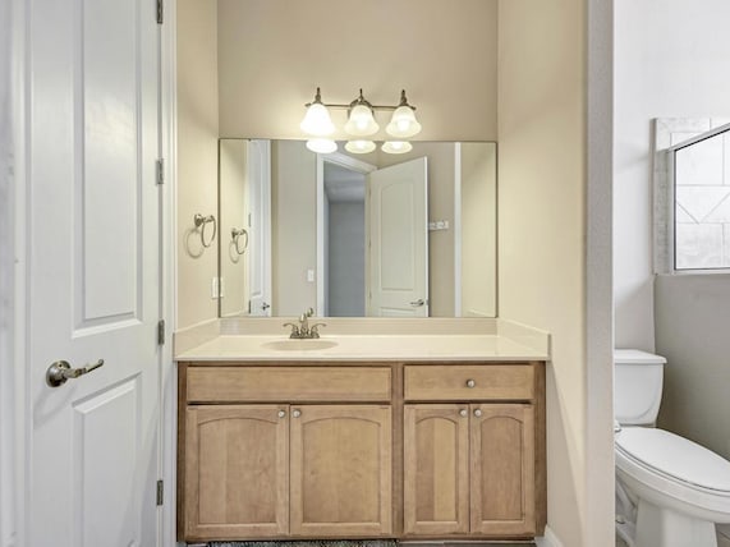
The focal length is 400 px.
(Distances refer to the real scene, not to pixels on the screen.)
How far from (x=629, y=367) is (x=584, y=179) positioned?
116 cm

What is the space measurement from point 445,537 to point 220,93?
2.39 meters

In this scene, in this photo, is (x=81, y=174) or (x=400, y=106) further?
(x=400, y=106)

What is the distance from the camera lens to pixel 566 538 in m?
1.52

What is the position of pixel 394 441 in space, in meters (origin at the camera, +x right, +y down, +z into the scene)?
(0.12, 0.70, 1.66)

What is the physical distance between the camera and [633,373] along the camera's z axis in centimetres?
202

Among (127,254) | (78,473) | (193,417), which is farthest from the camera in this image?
(193,417)

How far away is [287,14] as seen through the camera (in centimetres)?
215

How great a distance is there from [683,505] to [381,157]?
1.97 m

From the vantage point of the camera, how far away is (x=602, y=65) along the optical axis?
1.38 meters

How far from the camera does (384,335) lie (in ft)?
7.24

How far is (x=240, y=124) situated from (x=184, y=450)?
1.62 metres

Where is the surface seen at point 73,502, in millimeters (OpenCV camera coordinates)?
(-778, 612, 1063)

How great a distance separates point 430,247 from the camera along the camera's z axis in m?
2.24

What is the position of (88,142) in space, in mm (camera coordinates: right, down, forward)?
(-776, -368, 1120)

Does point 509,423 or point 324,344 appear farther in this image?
point 324,344

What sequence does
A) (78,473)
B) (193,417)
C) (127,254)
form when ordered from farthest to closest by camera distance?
1. (193,417)
2. (127,254)
3. (78,473)

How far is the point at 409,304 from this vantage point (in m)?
2.22

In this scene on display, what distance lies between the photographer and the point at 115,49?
1241 millimetres

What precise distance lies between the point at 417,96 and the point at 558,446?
1.83m

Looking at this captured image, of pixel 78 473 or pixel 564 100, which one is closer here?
pixel 78 473

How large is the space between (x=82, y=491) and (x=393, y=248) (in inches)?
65.5

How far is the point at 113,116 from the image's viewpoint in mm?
1231
